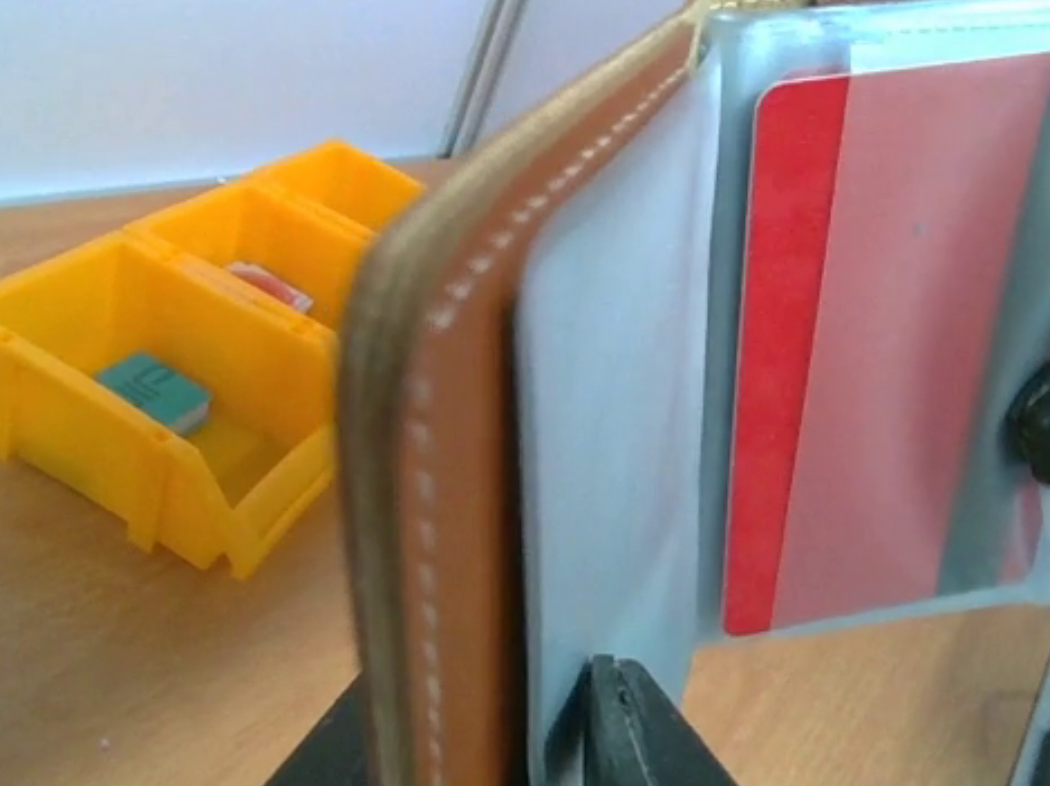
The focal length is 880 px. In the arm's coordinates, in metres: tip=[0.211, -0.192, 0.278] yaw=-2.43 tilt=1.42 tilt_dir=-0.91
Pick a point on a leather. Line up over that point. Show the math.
Leather: at (417, 323)
Spot straight below the gripper: (502, 707)
Offset right in the picture ≈ -0.022 m
Offset up in the picture ≈ -0.012 m, ignoring height (the point only appears above the landing spot because of the viewpoint)
Picture right, in the arm's axes = (cos(yaw), sin(yaw)) = (cos(-2.43), sin(-2.43)) = (-0.757, -0.653)
Picture up, in the arm's axes = (-sin(yaw), cos(yaw)) = (0.653, -0.757)
Move = offset right × picture right + offset up × picture up = -0.022 × (-0.757, -0.653) + (-0.012) × (0.653, -0.757) = (0.009, 0.023) m
New position = tip + move = (0.211, -0.192) + (0.009, 0.023) = (0.220, -0.169) m
Distance to move = √(0.009² + 0.023²) = 0.025 m
Lined up before the move (within 0.02 m)? 0.025 ≥ 0.02, so no
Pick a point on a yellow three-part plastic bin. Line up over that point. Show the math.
Yellow three-part plastic bin: at (213, 493)
Spot straight below the gripper: (502, 707)
Offset right in the picture ≈ -0.066 m
Offset up in the picture ≈ 0.231 m
Picture right, in the arm's axes = (cos(yaw), sin(yaw)) = (cos(-2.43), sin(-2.43)) = (-0.757, -0.653)
Picture up, in the arm's axes = (-sin(yaw), cos(yaw)) = (0.653, -0.757)
Move = offset right × picture right + offset up × picture up = -0.066 × (-0.757, -0.653) + 0.231 × (0.653, -0.757) = (0.201, -0.132) m
New position = tip + move = (0.211, -0.192) + (0.201, -0.132) = (0.412, -0.324) m
Distance to move = √(0.201² + (-0.132)²) = 0.240 m
Lined up before the move (within 0.02 m)? 0.240 ≥ 0.02, so no
